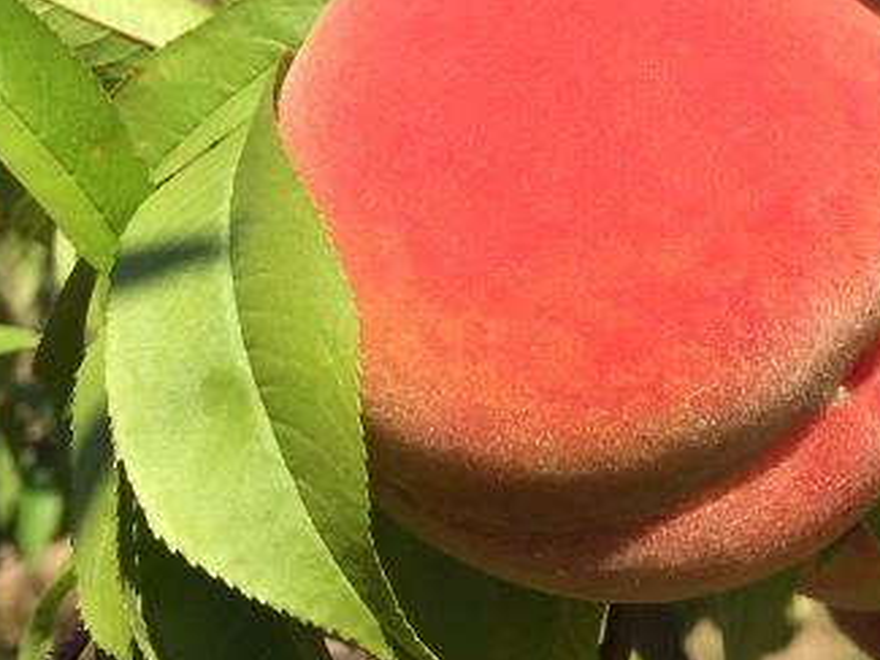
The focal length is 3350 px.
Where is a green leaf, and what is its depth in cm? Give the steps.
Position in the image: (250, 393)
Edges: (190, 166), (310, 620)
Size in pixels = sqrt((310 - 190)^2 + (620 - 166)^2) = 470 px
Real size ≈ 5.1 cm
Depth = focal length * real size / size in pixels = 3350 * 5.1 / 470 = 36.4 cm
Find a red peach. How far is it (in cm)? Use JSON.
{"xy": [632, 231], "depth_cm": 37.4}
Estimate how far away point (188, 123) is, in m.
0.41
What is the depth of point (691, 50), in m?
0.39
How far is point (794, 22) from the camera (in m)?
0.40
